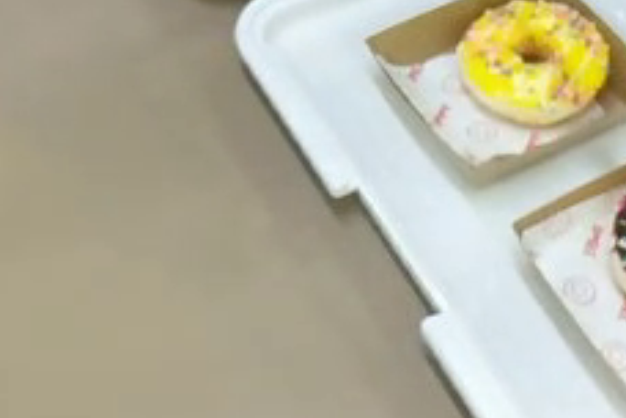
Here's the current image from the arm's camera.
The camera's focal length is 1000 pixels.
In this image, is the yellow donut at 536,59 narrower than 5 inches? (yes/no)
Yes.
